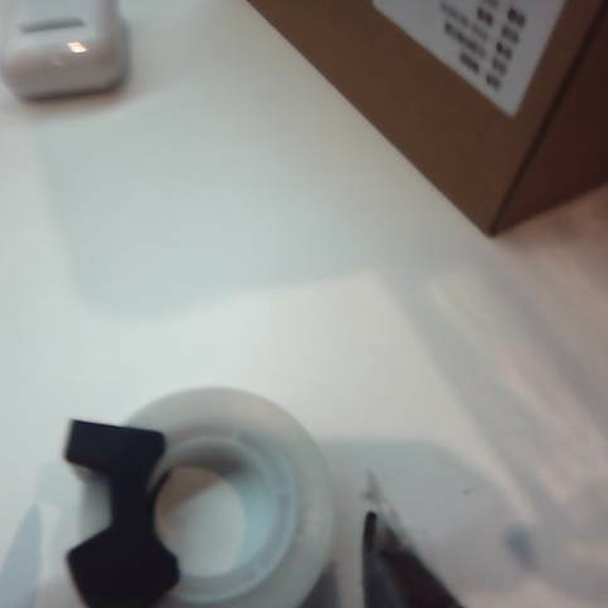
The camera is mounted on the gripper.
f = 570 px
Prompt: Give the vertical distance between the gripper's pointing direction and the brown cardboard box located at (506, 167) in the hand-mounted camera view.
[A] down 4.0cm
[B] up 4.0cm
Response: B

Prompt: Before grasping the small glossy white oval case located at (63, 47), what lateral and vertical alignment move is needed?
[A] right 4.5cm and up 6.1cm
[B] right 4.5cm and down 6.1cm
[C] left 4.5cm and down 6.1cm
[D] left 4.5cm and up 6.1cm
Response: D

Prompt: Before grasping the brown cardboard box located at (506, 167), does the gripper need to go left?
[A] No
[B] Yes
Response: A

Prompt: Given the gripper's current pointing direction, how far ahead of the fingertips is the small glossy white oval case located at (63, 47)?
[A] 14.4cm
[B] 22.2cm
[C] 34.3cm
[D] 53.0cm
Response: A

Prompt: How much more forward travel do the fingers need to be level with the brown cardboard box located at (506, 167)?
[A] 14.1cm
[B] 7.8cm
Response: B

